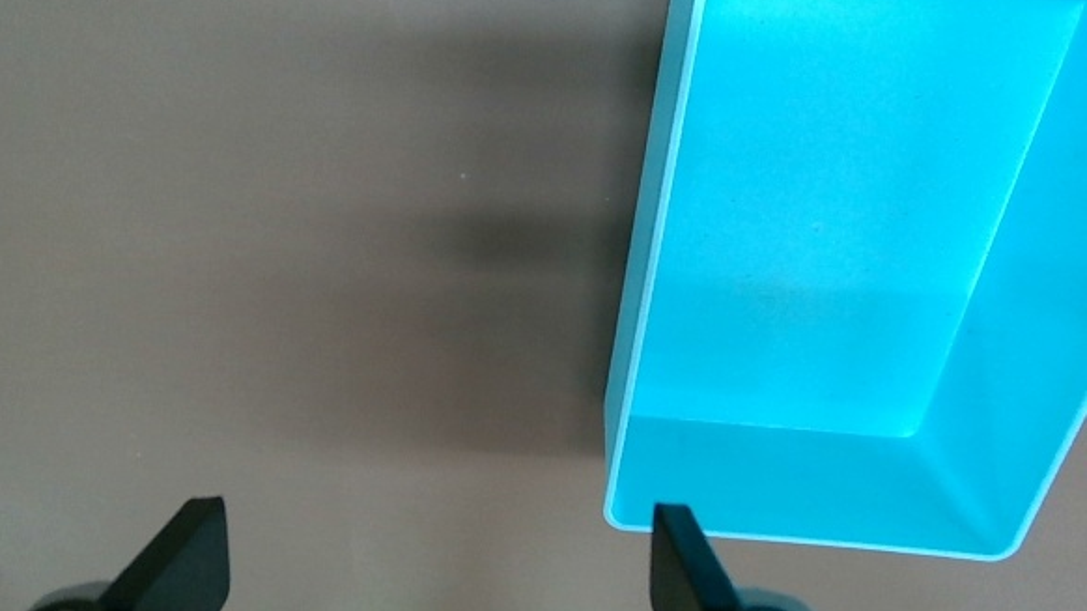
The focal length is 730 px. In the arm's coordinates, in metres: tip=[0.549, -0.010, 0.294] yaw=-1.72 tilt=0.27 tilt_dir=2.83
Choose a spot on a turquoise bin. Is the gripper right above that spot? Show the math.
Turquoise bin: at (848, 367)
Spot straight below the gripper: (492, 173)
Gap right in the image ≈ 0.235 m
Gap up in the image ≈ -0.132 m
Image right, in the arm's axes = (cos(yaw), sin(yaw)) = (cos(-1.72), sin(-1.72)) = (-0.149, -0.989)
Image up, in the arm's axes = (-sin(yaw), cos(yaw)) = (0.989, -0.149)
Move = gap right * image right + gap up * image up = 0.235 * (-0.149, -0.989) + (-0.132) * (0.989, -0.149) = (-0.166, -0.213) m
New position = tip + move = (0.549, -0.010) + (-0.166, -0.213) = (0.383, -0.223) m
Distance to move = sqrt((-0.166)^2 + (-0.213)^2) = 0.270 m
Lined up (within 0.02 m)? 0.270 >= 0.02, so no
